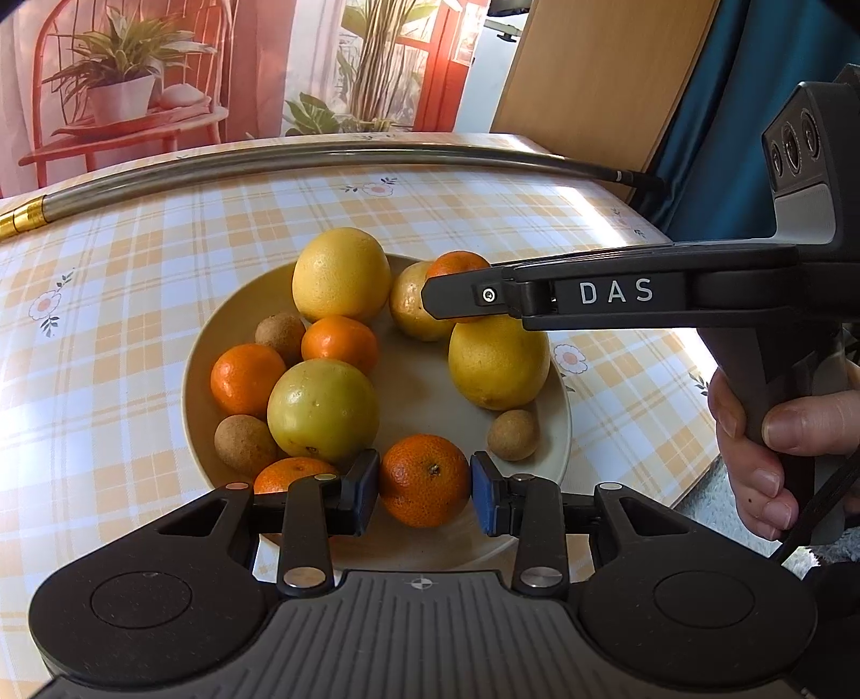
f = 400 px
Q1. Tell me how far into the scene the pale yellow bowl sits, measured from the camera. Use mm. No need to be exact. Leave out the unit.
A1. 217

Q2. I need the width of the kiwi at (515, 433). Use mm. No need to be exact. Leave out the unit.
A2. 26

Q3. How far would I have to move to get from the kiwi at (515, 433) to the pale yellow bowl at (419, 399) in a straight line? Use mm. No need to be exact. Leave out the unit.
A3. 56

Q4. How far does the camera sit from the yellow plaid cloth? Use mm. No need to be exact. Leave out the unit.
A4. 216

